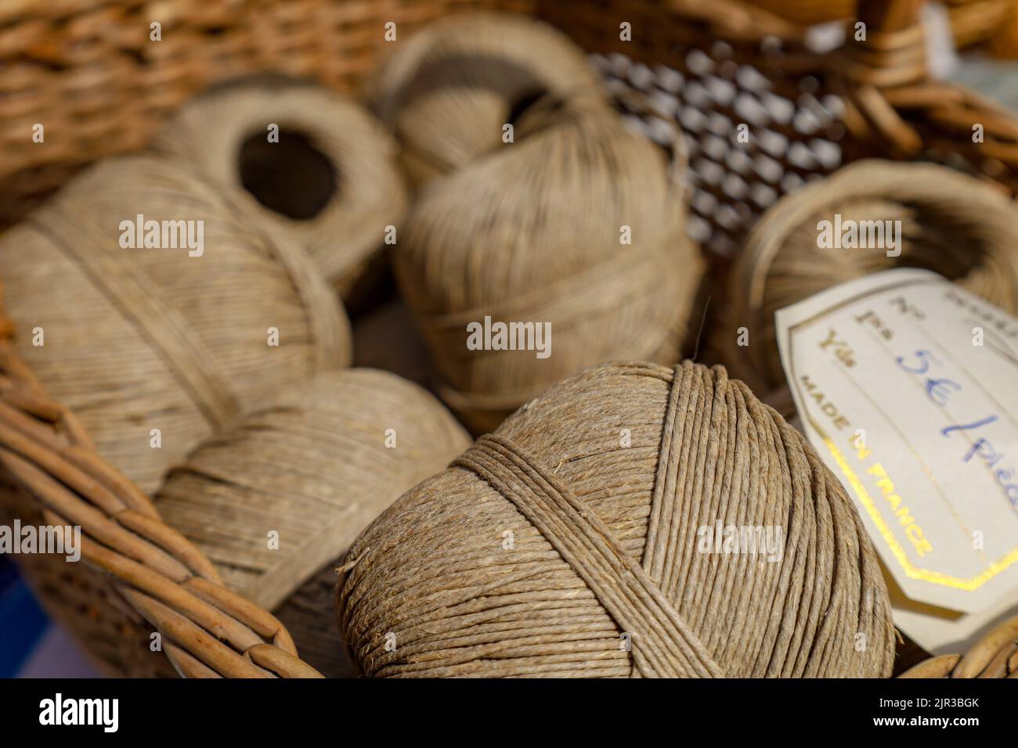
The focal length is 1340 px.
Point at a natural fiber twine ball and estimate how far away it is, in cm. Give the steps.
Pixel: (622, 544)
Edge pixels: (345, 565), (866, 537)
Size in the image = √((866 − 345)² + (565 − 537)²) = 522 px
Real size ≈ 8.2 cm
Depth = focal length × real size / size in the image = 1340 × 8.2 / 522 = 21.0 cm
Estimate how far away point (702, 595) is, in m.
0.206
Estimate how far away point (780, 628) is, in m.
0.208
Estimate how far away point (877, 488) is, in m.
0.227
